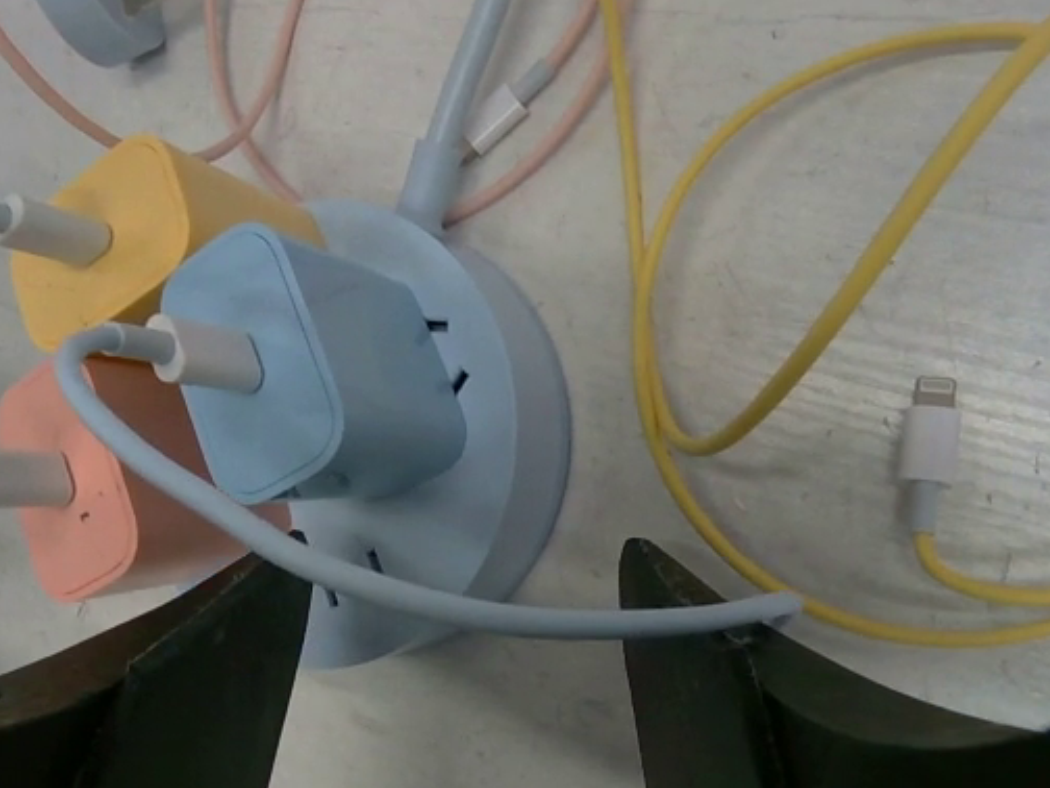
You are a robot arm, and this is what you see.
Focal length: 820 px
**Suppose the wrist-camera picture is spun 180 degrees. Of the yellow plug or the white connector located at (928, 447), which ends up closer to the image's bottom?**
The yellow plug

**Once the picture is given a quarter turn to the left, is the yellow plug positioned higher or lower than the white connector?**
Lower

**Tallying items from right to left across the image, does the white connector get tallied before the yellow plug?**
Yes

